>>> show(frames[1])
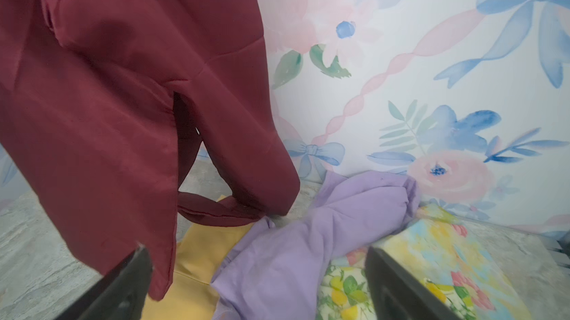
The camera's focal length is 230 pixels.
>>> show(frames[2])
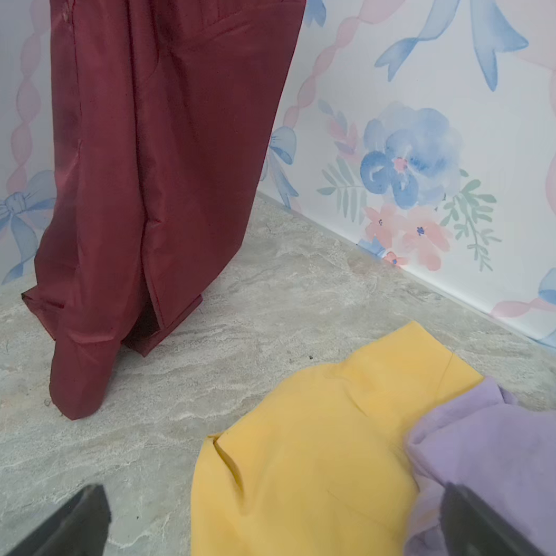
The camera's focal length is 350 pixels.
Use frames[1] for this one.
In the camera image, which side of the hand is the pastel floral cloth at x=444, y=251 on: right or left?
right
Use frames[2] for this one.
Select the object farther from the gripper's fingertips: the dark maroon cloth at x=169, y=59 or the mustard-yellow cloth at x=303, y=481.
dark maroon cloth
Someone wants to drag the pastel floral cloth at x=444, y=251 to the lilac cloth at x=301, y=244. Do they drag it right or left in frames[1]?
left
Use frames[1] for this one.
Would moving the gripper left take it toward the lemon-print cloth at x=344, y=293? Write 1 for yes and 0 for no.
0
